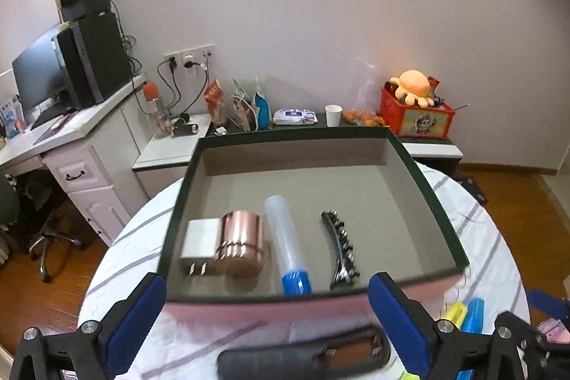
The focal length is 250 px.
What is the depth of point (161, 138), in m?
1.035
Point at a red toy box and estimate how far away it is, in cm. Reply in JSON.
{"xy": [409, 122], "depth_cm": 89.6}
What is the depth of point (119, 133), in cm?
82.3
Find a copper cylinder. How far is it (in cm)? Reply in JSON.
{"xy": [241, 251], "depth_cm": 21.3}
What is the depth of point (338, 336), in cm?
18.4
